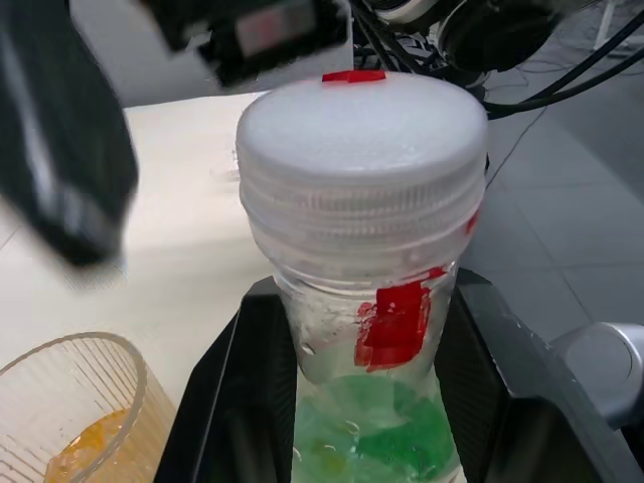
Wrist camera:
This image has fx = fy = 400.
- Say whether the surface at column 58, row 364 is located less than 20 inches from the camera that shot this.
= yes
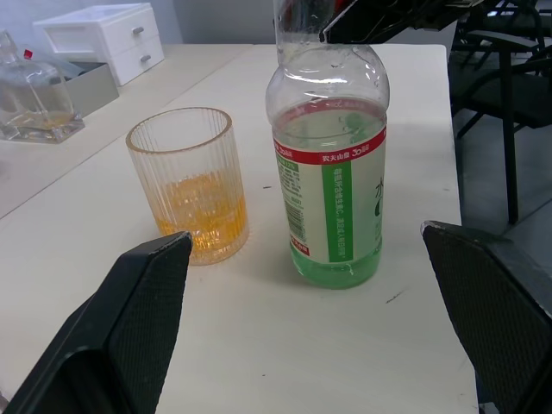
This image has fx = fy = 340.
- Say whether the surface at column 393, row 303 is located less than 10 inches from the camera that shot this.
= yes
